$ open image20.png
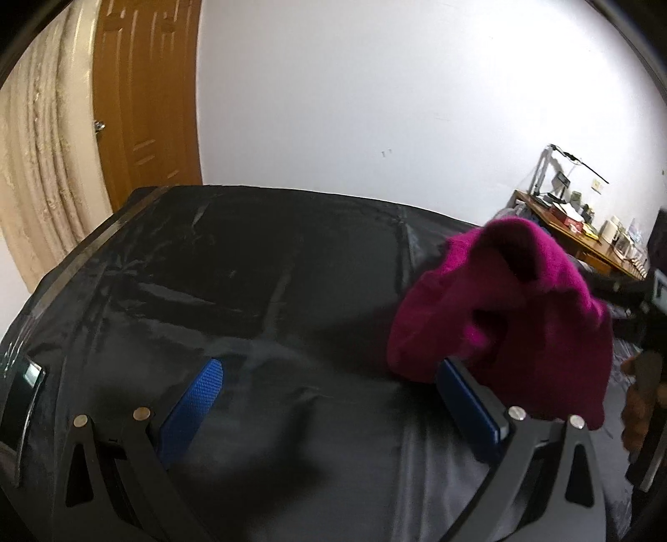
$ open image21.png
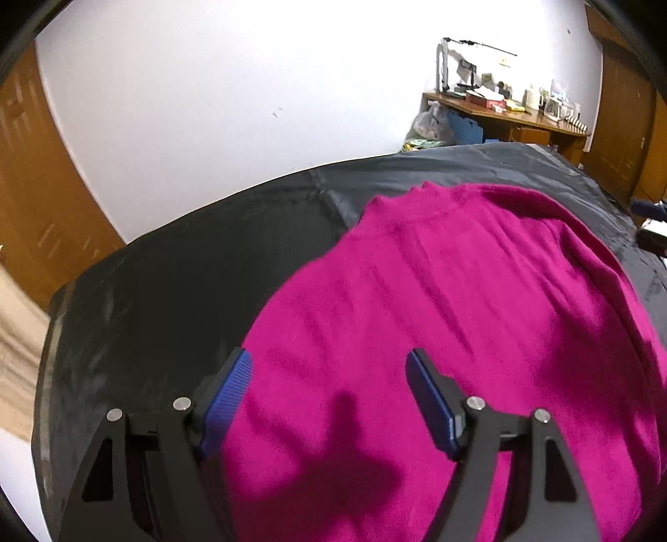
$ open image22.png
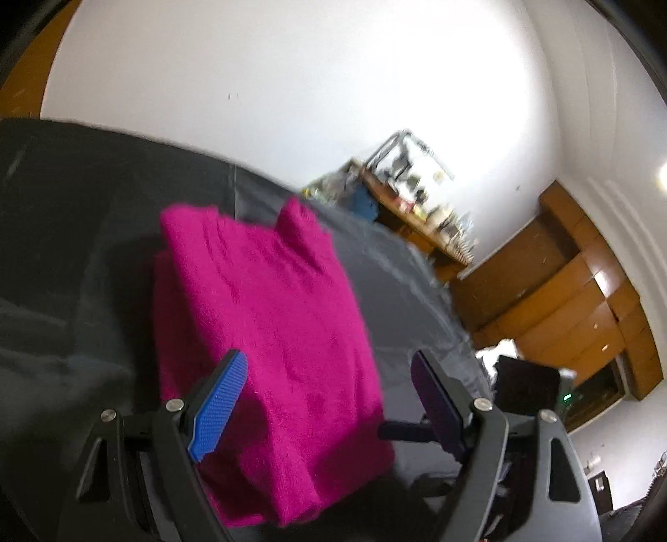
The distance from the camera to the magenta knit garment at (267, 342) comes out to 17.2 cm.
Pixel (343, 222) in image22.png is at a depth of 50.7 cm.
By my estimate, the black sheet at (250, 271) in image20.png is 33.4 cm from the camera.
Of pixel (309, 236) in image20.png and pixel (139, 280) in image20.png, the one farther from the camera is pixel (309, 236) in image20.png.
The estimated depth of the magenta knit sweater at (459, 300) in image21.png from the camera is 21.4 cm.
